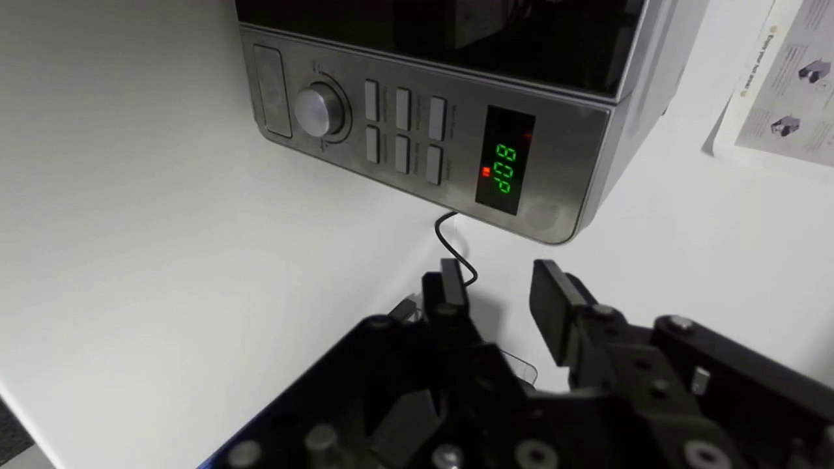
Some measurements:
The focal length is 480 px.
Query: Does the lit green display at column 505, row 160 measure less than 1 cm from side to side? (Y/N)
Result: N
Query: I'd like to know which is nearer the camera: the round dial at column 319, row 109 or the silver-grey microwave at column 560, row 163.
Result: The silver-grey microwave is in front.
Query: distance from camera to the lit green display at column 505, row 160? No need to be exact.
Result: Roughly 23 cm.
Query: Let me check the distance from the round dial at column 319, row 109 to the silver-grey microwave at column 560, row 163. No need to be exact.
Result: Roughly 14 cm in a straight line.
